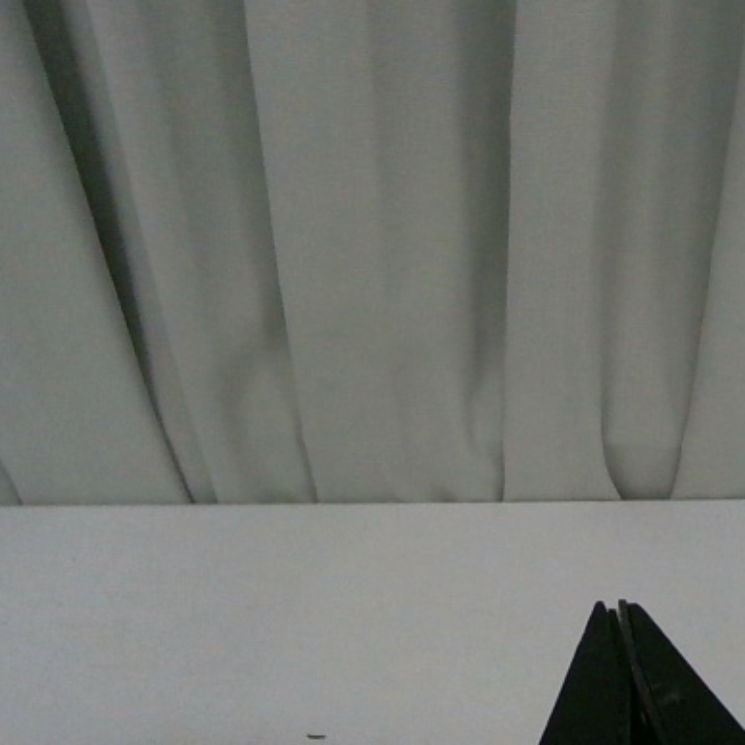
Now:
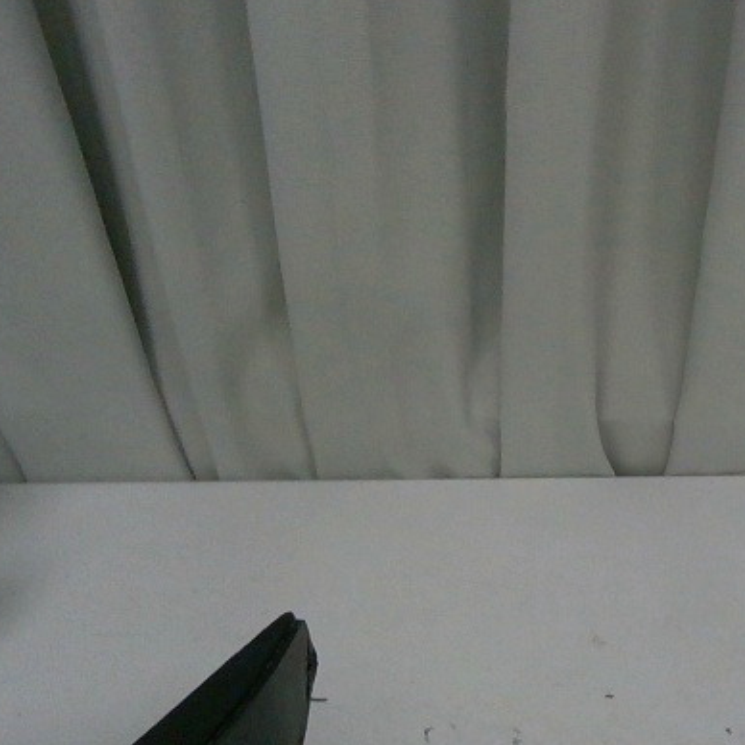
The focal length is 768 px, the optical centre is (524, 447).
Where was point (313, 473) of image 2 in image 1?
[314, 496]
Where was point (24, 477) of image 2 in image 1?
[19, 500]
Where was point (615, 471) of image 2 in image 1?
[621, 495]
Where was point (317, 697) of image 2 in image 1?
[315, 734]
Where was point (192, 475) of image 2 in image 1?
[191, 498]
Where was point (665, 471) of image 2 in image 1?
[672, 495]
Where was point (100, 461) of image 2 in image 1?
[98, 484]
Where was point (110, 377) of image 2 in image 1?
[107, 400]
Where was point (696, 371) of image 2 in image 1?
[703, 395]
